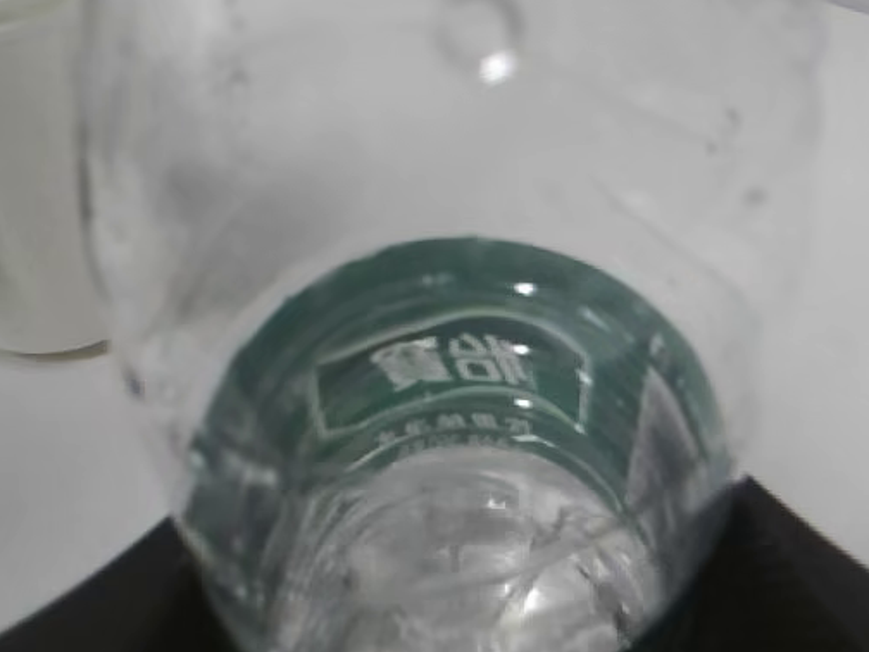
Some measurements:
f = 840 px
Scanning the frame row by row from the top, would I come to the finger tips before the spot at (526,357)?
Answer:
no
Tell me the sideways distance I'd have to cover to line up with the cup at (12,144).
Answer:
8.9 centimetres left
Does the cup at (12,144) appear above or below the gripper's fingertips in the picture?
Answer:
above
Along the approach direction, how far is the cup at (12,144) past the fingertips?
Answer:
6.9 centimetres
